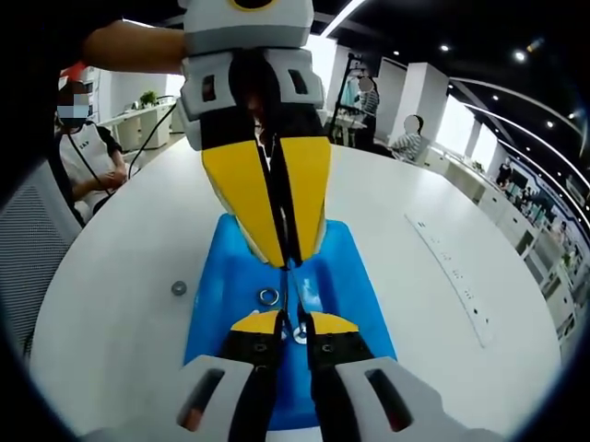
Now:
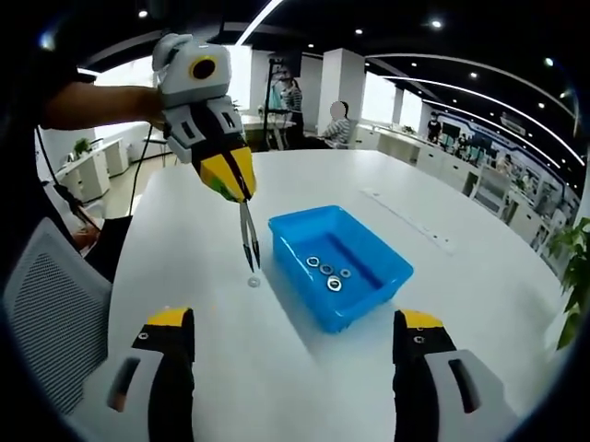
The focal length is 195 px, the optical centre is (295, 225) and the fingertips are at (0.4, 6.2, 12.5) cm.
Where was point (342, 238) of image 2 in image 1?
[334, 272]
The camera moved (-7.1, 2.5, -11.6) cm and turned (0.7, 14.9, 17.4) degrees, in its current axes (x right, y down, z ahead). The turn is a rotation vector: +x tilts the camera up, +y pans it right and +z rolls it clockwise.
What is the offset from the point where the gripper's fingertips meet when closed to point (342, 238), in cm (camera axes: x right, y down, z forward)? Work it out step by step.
Same point in image 1: (334, 272)
Lens distortion: small
With the camera's turn undone = (334, 272) rotated by (-0.7, -14.9, -17.4) degrees = (296, 267)
Parallax in x = 296 − 342 = -46 px
Pixels from centre = 296 − 295 = 1 px
Depth = (focal length × move right − pixels from centre × move ahead) / parallax = (195 × (-7.1) − 1 × (-11.6)) / (-46) = (-1384.5 − (-11.6)) / (-46) = -1372.9 / (-46) = 29.8 cm
Right of the camera = (x − centre x) × depth / focal length = (342 − 295) × 29.8 / 195 = 7.2 cm
Down from the camera = (y − centre y) × depth / focal length = (238 − 225) × 29.8 / 195 = 2.0 cm
From the fingertips = (right, down, depth) − fingertips = (7.2, 2.0, 29.8) − (0.4, 6.2, 12.5) = (6.8, -4.2, 17.3) cm
Would closing now pinch that exact spot? no
